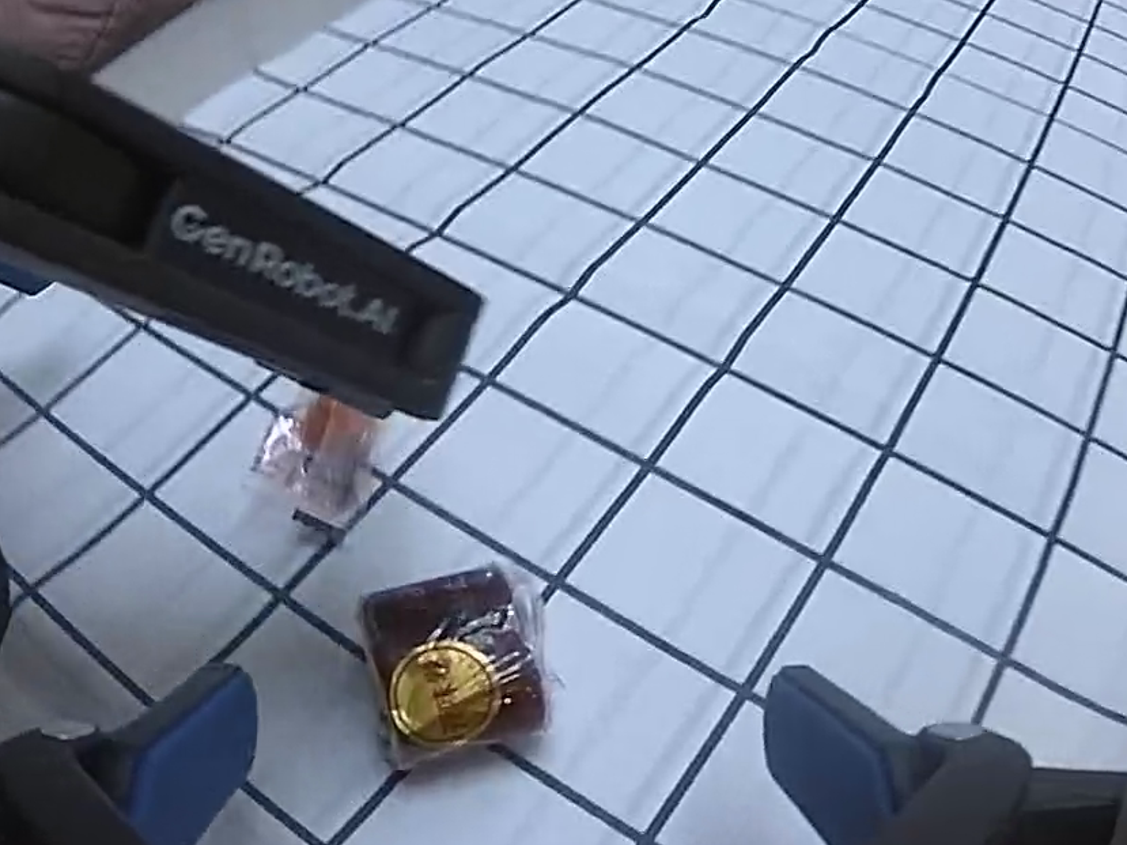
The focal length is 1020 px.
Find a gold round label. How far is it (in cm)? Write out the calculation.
Location: (441, 694)
Edges: (388, 712), (495, 676)
Apparent size = √((495 - 388)² + (712 - 676)²) = 113 px
Actual size ≈ 2.0 cm
Distance from the camera = focal length × actual size / apparent size = 1020 × 2.0 / 113 = 18.1 cm
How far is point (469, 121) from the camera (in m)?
0.328
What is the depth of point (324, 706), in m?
0.201
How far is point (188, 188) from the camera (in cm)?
11.1
